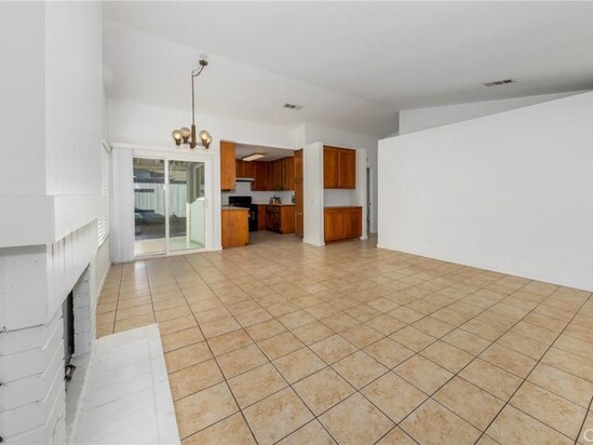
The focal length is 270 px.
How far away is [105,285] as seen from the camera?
12.5 feet

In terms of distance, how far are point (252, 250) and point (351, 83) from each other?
3850 millimetres

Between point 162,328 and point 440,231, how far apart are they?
464 cm

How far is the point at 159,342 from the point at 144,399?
0.65m

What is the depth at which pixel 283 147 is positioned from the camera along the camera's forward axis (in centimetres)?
693

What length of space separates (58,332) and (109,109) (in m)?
5.26

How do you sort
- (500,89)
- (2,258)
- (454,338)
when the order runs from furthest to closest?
(500,89), (454,338), (2,258)

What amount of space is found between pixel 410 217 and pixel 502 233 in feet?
5.52

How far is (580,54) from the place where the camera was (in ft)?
9.66

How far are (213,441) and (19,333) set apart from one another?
3.37 ft

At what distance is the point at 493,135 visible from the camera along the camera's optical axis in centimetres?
402

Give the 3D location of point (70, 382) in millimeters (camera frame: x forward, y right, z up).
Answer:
(1826, -1444, -1034)

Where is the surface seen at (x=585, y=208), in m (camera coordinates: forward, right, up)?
(3.19, 3.73, 0.17)

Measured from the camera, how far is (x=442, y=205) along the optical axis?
482cm

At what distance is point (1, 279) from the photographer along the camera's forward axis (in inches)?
32.0

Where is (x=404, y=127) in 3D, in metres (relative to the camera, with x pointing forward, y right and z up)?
(5.93, 2.48, 2.15)

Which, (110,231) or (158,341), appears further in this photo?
(110,231)

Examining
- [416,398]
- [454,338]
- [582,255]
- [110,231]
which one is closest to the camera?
[416,398]

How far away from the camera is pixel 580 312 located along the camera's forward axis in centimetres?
262

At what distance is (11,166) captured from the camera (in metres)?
0.77

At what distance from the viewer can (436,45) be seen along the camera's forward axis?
10.0 ft

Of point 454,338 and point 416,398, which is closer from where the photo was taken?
point 416,398

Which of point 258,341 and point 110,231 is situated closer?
point 258,341
